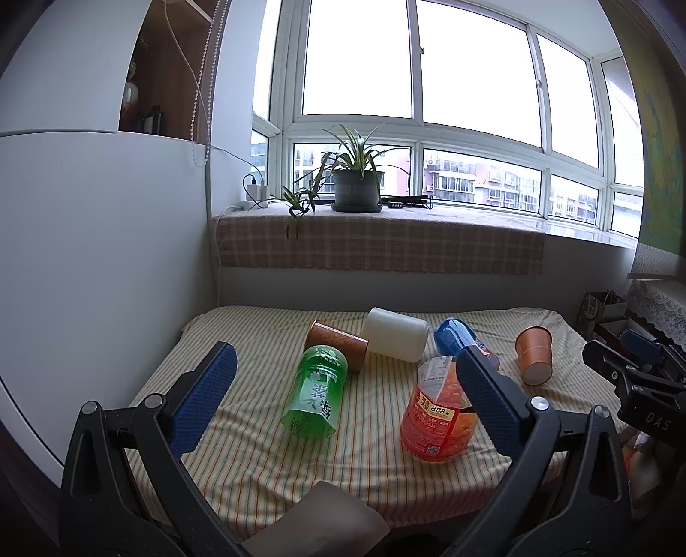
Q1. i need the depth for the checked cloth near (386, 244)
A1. roughly 61.3 cm

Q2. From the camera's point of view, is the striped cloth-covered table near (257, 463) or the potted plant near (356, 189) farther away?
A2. the potted plant

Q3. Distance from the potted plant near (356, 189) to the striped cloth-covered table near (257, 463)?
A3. roughly 63.8 cm

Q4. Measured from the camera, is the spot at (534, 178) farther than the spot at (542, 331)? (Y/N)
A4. Y

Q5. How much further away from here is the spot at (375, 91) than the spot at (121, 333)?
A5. roughly 83.8 cm

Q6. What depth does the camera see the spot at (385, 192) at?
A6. roughly 133.1 cm

